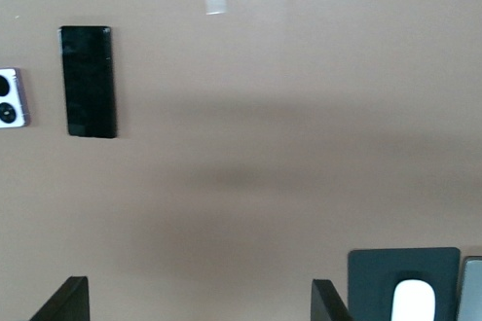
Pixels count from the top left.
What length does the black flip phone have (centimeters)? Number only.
15.4
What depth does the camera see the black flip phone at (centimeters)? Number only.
51.6
